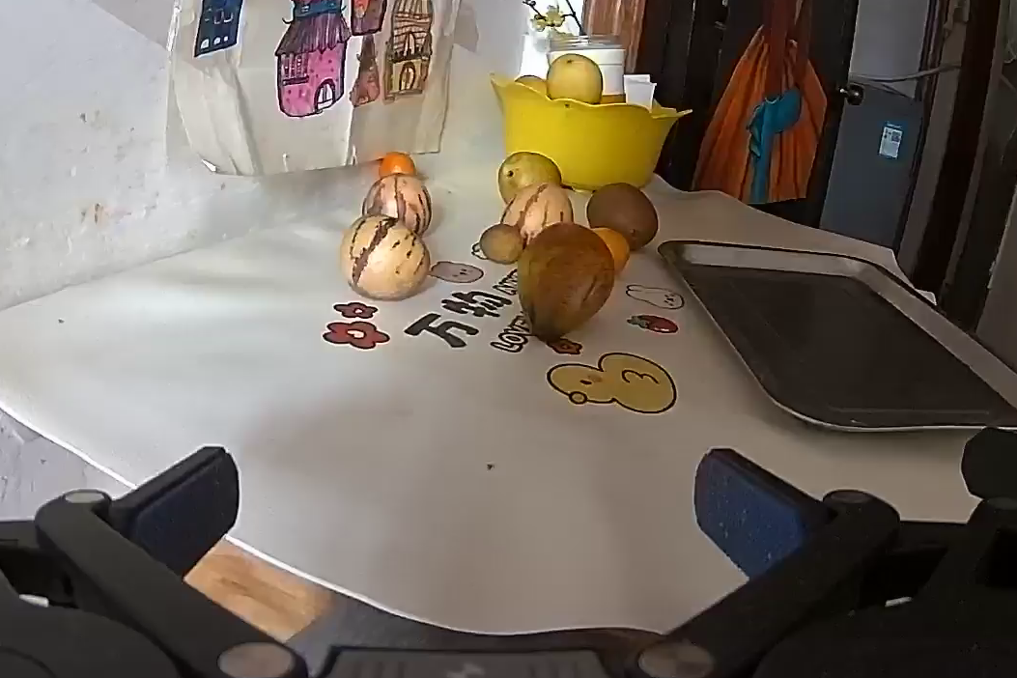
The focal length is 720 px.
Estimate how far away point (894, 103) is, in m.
1.823
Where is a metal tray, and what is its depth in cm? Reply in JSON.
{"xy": [837, 341], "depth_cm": 41.4}
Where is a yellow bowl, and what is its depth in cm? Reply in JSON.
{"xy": [602, 144], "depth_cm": 68.7}
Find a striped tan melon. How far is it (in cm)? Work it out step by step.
Position in the image: (387, 262)
Edge pixels: (341, 258), (430, 258)
Span in pixels = 430 - 341 = 89 px
True span ~ 4.6 cm
Depth = focal length * true span / span in pixels = 720 * 4.6 / 89 = 37.2 cm
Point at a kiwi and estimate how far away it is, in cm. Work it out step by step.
Position in the image: (617, 206)
Edge pixels: (592, 195), (655, 230)
Span in pixels = sqrt((655 - 592)**2 + (230 - 195)**2) = 72 px
True span ~ 5.7 cm
Depth = focal length * true span / span in pixels = 720 * 5.7 / 72 = 57.0 cm
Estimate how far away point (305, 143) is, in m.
0.481
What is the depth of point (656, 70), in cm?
95.0
